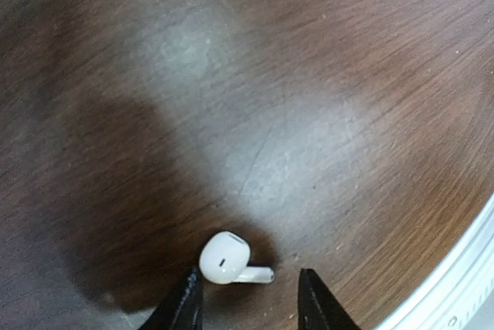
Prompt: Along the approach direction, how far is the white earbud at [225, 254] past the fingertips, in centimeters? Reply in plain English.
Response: Ignoring sideways offset, the white earbud at [225, 254] is ahead of the fingertips along the gripper's pointing direction by 0.6 centimeters.

